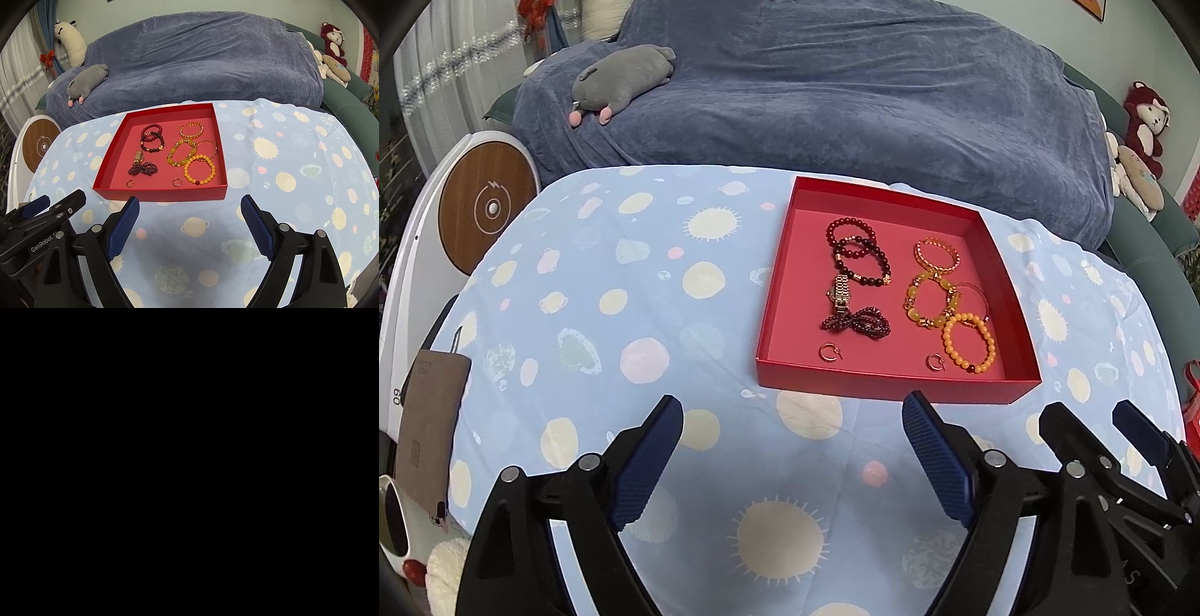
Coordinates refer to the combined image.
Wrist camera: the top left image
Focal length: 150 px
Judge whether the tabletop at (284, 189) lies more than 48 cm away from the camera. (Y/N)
N
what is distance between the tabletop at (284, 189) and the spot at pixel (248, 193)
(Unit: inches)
2.9 in
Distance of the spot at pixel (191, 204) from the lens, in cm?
24.4 cm
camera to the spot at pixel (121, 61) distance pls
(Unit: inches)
40.6 in
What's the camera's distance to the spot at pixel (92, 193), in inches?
10.9 in
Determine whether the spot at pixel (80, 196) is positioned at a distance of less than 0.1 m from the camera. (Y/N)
N
